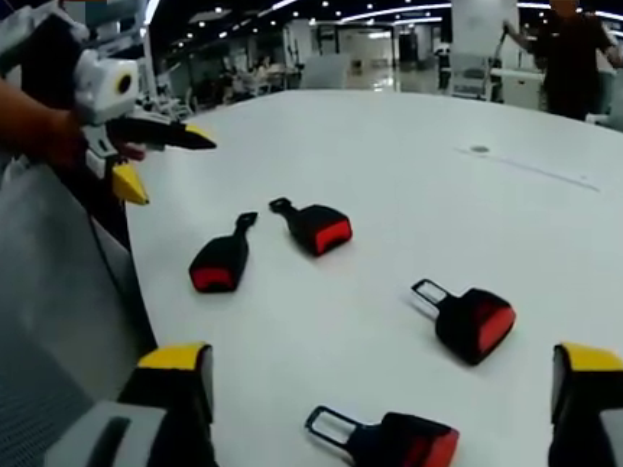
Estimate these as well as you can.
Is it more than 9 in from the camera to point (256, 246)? Yes.
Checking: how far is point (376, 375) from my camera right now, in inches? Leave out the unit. 7.8
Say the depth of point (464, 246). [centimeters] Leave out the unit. 29.6
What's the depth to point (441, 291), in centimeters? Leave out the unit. 24.1
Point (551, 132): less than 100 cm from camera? Yes.
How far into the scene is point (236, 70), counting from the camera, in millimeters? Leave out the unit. 5485
